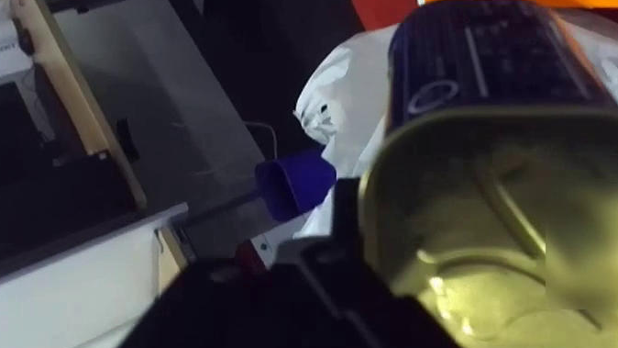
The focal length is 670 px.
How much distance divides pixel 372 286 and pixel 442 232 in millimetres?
31

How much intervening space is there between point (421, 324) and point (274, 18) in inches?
91.29

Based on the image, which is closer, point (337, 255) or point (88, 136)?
point (337, 255)

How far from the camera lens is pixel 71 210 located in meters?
1.897

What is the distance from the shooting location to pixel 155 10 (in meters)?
3.307

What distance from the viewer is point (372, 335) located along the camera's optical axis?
0.095m

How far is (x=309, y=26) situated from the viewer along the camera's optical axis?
2144 millimetres

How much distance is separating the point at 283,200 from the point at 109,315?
0.691 m

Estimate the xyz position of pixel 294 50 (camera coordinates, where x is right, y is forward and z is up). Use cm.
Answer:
(-4.7, 229.6, 42.5)

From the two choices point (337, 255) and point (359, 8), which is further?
point (359, 8)

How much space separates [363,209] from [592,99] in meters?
0.049

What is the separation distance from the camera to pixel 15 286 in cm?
185.4

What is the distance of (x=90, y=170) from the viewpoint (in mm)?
1969

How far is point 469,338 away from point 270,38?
2.357 m

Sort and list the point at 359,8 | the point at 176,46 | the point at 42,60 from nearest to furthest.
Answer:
the point at 359,8 → the point at 42,60 → the point at 176,46

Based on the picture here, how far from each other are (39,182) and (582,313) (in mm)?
1953

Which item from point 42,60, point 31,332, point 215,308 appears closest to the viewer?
point 215,308

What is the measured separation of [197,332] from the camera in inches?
4.08

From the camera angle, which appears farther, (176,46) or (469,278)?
(176,46)

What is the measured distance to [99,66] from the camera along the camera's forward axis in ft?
10.203

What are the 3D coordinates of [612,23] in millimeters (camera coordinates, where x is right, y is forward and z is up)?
(250, 531, 124)

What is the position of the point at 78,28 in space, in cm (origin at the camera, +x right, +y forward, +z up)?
(-106.8, 319.5, 67.9)

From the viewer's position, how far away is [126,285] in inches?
86.00
